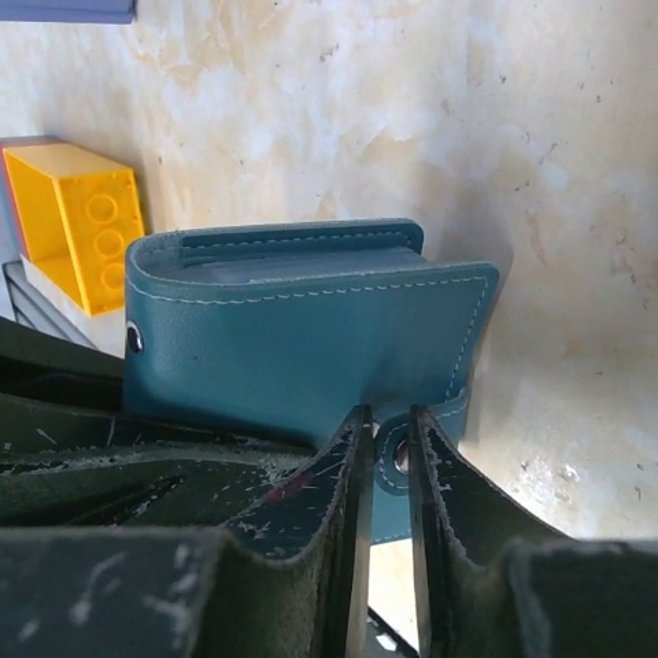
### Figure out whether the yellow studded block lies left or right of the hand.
In this image, the yellow studded block sits on the gripper's left.

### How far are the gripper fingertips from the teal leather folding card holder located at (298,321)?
The teal leather folding card holder is located 0.040 m from the end effector's fingertips.

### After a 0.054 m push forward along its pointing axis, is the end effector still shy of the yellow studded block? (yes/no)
yes

